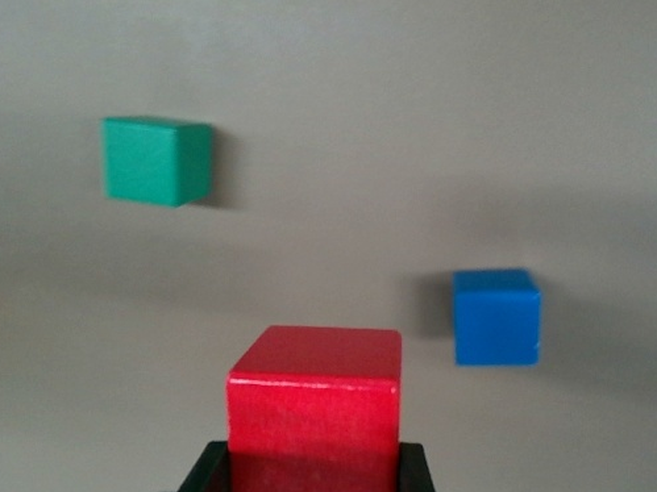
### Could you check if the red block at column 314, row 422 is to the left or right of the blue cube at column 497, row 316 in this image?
Left.

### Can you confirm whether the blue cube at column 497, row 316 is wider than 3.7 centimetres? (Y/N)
Y.

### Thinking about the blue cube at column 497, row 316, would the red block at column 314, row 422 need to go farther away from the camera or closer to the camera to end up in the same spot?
Farther.

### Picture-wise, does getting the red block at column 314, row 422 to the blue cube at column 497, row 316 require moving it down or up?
Up.

